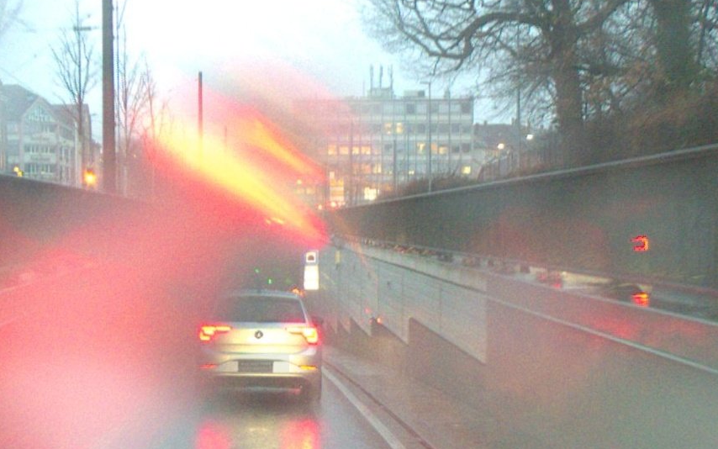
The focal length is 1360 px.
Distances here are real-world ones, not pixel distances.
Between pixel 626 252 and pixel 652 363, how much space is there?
1.58 metres

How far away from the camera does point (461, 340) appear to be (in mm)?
18085

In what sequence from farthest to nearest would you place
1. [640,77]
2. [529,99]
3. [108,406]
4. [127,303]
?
[529,99]
[640,77]
[127,303]
[108,406]

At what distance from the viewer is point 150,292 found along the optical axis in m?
26.9

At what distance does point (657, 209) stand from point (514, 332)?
4571 mm

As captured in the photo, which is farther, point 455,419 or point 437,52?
point 437,52

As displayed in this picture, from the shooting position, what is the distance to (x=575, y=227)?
12646 mm

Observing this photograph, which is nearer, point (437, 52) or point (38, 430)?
point (38, 430)

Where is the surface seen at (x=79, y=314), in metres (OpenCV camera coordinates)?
(-3.44, 1.06, 16.56)

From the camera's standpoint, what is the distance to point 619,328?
33.5 feet

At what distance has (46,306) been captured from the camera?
544 inches

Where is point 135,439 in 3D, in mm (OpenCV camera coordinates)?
(-2774, 2547, 16680)

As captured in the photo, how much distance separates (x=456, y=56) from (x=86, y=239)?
41276mm

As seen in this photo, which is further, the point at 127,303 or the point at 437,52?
the point at 437,52

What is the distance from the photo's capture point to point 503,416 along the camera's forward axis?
49.0 feet

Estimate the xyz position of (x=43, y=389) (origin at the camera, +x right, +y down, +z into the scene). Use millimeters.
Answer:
(-3116, 1552, 13215)

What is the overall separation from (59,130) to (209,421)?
38.6 meters

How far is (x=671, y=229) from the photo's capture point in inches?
386

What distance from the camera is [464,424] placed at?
1488cm

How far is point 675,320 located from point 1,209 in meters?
6.41

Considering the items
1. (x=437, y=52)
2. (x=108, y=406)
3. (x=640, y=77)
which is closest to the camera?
(x=108, y=406)

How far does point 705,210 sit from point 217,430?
919cm

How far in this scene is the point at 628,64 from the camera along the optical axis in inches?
1865
